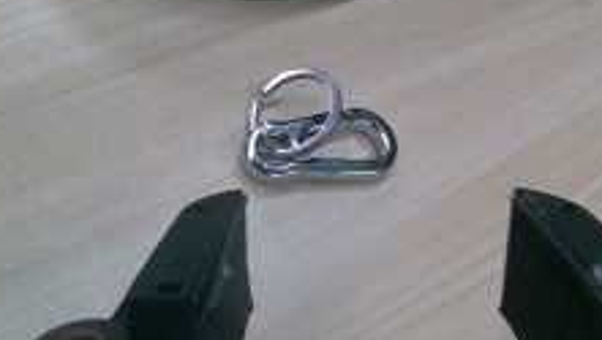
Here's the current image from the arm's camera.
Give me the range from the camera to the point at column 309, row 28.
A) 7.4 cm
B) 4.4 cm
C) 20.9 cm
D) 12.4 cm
C
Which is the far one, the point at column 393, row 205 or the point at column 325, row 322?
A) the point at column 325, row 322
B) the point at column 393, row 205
B
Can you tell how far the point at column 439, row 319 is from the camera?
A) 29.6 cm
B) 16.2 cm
B
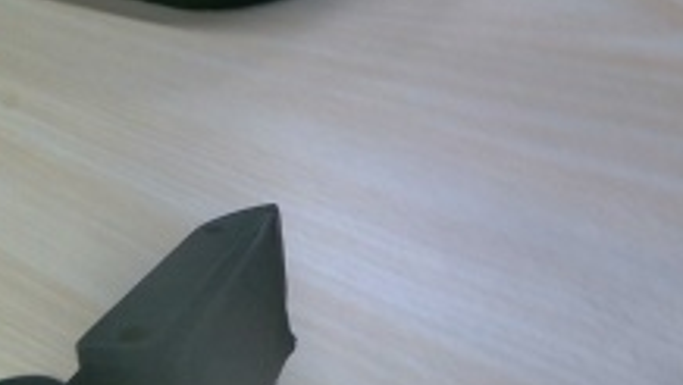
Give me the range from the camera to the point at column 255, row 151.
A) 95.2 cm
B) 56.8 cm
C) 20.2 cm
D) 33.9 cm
C
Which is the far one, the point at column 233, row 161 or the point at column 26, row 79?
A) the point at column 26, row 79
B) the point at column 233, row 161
A
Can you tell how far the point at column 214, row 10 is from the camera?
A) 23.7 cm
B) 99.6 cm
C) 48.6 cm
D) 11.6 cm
A
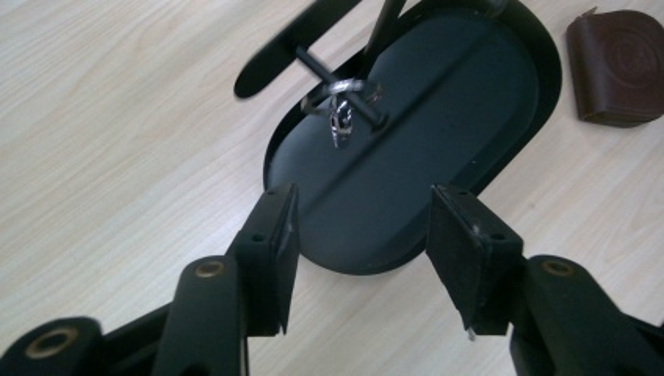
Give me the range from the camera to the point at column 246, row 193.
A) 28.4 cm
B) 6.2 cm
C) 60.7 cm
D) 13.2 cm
A
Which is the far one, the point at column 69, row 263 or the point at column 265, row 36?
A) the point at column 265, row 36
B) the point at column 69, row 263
A
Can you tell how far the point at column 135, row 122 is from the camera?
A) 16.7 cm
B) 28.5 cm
B
